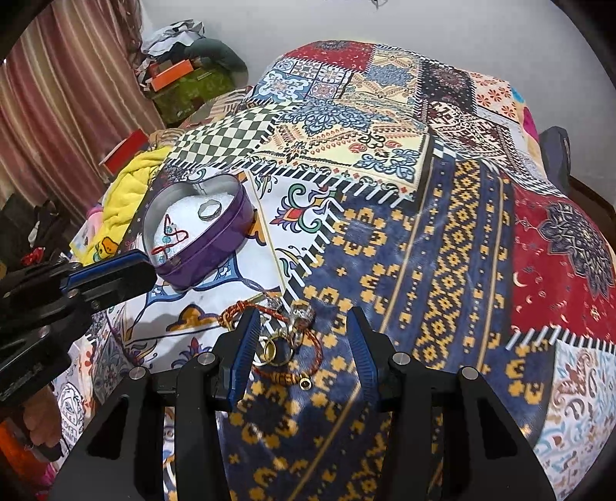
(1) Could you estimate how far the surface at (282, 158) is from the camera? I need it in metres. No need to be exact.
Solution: 0.21m
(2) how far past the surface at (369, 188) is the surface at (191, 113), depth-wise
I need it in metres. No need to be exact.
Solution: 1.05m
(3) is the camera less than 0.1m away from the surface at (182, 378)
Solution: Yep
